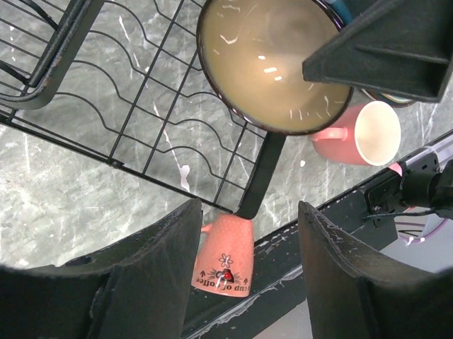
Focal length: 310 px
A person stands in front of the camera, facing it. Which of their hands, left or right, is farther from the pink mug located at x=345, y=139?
Right.
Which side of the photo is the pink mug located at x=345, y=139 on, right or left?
Right.
